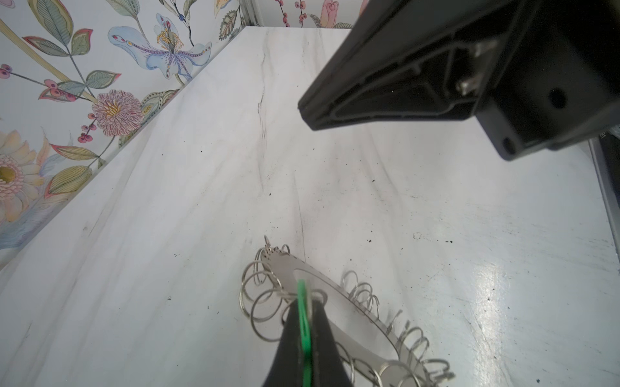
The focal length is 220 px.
**Question:** camera distance: point (150,356) less than point (538,19)? (Y/N)
**Answer:** N

**Question:** Between point (538,19) and point (180,220), what's the distance? A rough figure will do.
**Answer:** approx. 36 cm

**Question:** How far is point (392,299) away from point (150,356)? A rough figure will do.
**Answer:** approx. 26 cm

**Question:** What's the camera's distance to point (392,299)? A rough figure will do.
**Answer:** approx. 22 cm

**Question:** What distance is point (180,220) from the camera at? A rough figure will do.
**Answer:** approx. 31 cm

**Question:** How far does point (496,347) lie from the point of view of this shot? A rough figure will do.
**Answer:** approx. 19 cm

**Question:** How far is point (56,335) from where the picture was taken? A rough figure will do.
**Answer:** approx. 26 cm

